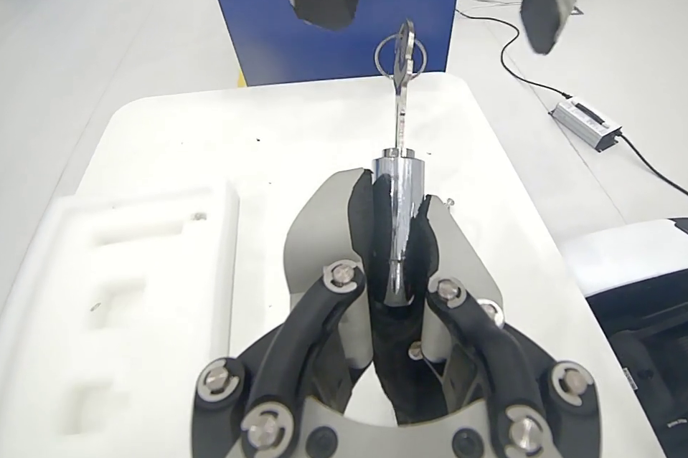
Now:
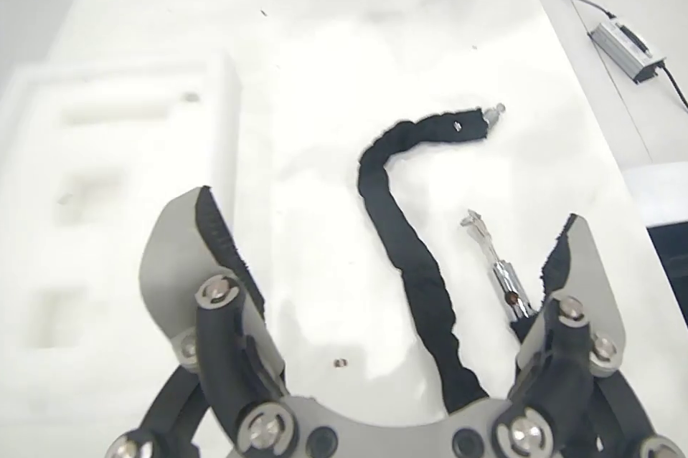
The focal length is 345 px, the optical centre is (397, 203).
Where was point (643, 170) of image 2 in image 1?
[606, 234]
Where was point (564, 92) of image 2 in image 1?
[506, 183]
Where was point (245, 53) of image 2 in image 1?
[243, 173]
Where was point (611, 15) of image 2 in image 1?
[567, 95]
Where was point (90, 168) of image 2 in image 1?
[116, 280]
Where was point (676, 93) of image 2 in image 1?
[638, 156]
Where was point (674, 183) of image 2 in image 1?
[636, 243]
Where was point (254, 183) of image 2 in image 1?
[250, 283]
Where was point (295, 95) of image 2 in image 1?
[283, 205]
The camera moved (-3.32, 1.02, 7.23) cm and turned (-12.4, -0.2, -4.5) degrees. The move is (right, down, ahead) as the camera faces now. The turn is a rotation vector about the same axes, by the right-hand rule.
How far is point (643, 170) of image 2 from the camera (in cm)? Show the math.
In image 1: (606, 234)
Lens distortion: too large to triangulate
Estimated depth ≈ 69.5 cm
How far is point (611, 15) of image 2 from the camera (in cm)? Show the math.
In image 1: (567, 95)
Lens distortion: too large to triangulate
Estimated depth ≈ 142.3 cm
